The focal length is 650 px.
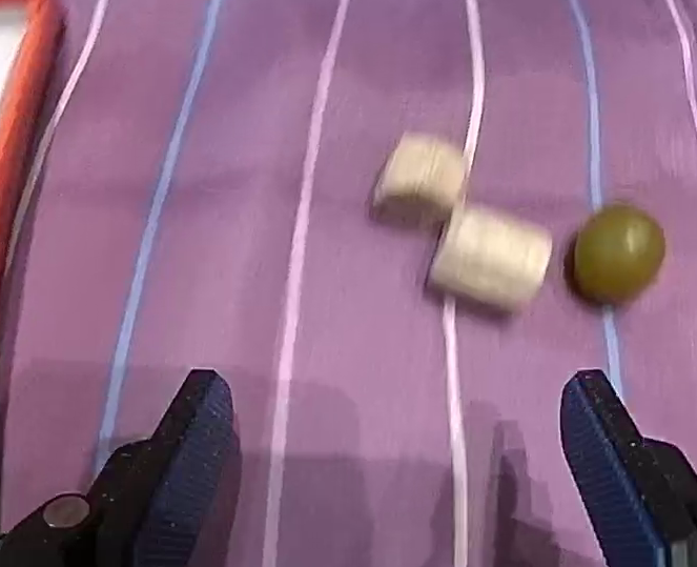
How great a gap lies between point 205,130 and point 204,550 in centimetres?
11.4

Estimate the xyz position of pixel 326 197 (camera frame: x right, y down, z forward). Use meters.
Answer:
(-0.006, -0.023, 0.175)

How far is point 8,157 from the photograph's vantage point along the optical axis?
0.482ft

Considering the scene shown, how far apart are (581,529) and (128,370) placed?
119 millimetres

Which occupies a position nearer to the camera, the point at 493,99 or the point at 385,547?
the point at 385,547

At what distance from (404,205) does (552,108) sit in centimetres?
6.5

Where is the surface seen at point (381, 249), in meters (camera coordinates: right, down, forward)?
(0.009, -0.009, 0.172)

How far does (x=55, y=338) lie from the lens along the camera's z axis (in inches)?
6.13

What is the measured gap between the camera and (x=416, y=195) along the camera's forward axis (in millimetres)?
162

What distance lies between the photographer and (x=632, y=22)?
0.209 meters

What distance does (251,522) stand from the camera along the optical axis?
0.473 ft

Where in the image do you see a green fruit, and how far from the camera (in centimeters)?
(619, 252), 15.8 centimeters

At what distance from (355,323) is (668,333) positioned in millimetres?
89

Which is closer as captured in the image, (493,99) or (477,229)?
(477,229)

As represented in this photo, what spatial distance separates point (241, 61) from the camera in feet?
0.618

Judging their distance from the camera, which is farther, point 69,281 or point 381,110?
point 381,110

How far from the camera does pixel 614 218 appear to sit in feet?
0.525

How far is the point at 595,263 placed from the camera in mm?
161
